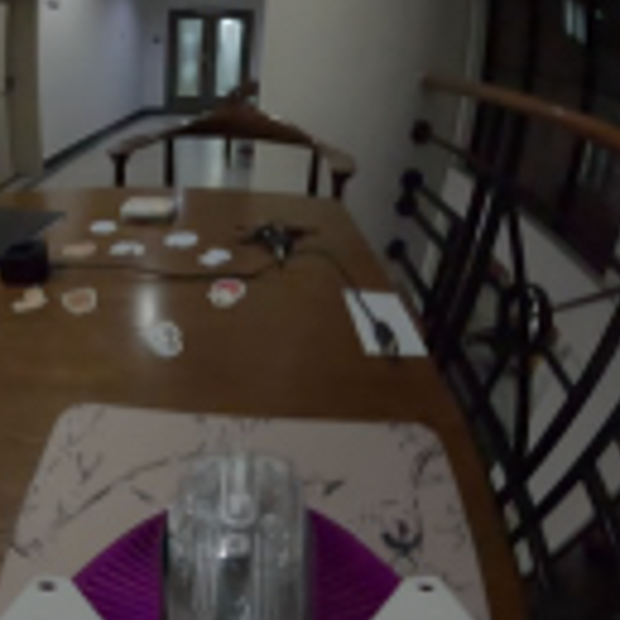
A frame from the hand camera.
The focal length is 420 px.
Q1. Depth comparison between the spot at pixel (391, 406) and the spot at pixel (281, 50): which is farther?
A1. The spot at pixel (281, 50).

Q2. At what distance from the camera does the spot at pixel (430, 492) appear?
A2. 0.244 m.

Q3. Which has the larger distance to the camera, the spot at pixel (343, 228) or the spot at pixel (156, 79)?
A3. The spot at pixel (156, 79).

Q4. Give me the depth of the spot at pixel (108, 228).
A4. 0.502 m.

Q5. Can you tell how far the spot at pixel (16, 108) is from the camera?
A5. 2.710 m.

